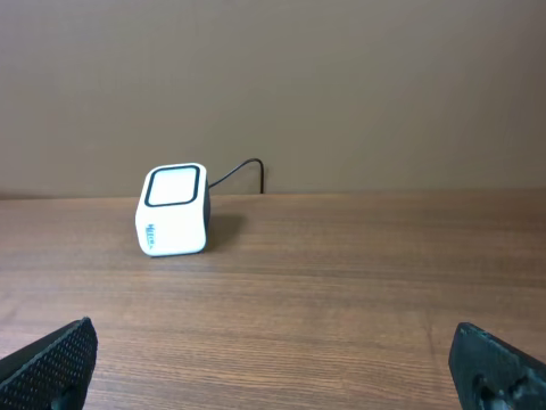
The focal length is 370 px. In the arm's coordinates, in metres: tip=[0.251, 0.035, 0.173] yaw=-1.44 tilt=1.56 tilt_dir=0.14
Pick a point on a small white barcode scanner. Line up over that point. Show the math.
Small white barcode scanner: pixel (174, 205)
Going straight down, the gripper lands: below the picture
Gap right in the picture ≈ -0.142 m
Gap up in the picture ≈ 0.361 m
Picture right, in the arm's axes = (cos(yaw), sin(yaw)) = (cos(-1.44), sin(-1.44)) = (0.130, -0.991)
Picture up, in the arm's axes = (-sin(yaw), cos(yaw)) = (0.991, 0.130)
Move = gap right · picture right + gap up · picture up = -0.142 · (0.130, -0.991) + 0.361 · (0.991, 0.130) = (0.339, 0.188) m
Target = tip + move = (0.251, 0.035) + (0.339, 0.188) = (0.590, 0.223) m
Length of the move = √(0.339² + 0.188²) = 0.388 m
Lined up already (within 0.02 m)? 0.388 ≥ 0.02, so no
